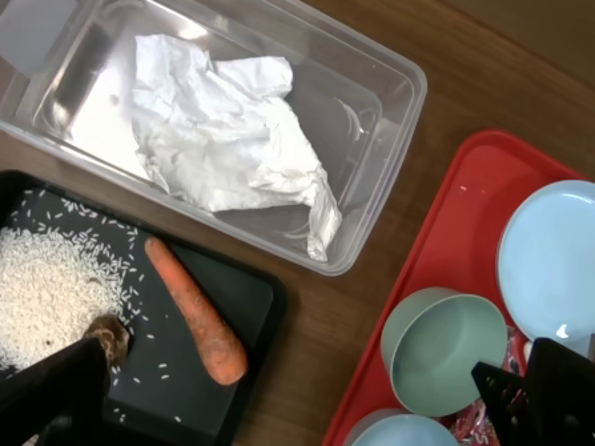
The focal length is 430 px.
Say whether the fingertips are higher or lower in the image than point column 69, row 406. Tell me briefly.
The fingertips are higher in the image.

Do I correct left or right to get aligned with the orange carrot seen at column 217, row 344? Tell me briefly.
Left, that's it.

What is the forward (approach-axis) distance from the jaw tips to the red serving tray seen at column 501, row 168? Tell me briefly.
About 368 mm.

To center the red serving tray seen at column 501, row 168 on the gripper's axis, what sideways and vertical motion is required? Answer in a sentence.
The gripper should go 196 mm to the right and 95 mm down.

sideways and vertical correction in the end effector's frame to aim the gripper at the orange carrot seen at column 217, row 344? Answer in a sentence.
The alignment correction needed for the orange carrot seen at column 217, row 344 in the gripper's frame is 88 mm to the left and 198 mm down.

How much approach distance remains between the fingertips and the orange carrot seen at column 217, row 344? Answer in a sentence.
I'd say 212 mm.

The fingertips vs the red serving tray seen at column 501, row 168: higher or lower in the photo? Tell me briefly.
In the photo, the fingertips appear lower than the red serving tray seen at column 501, row 168.

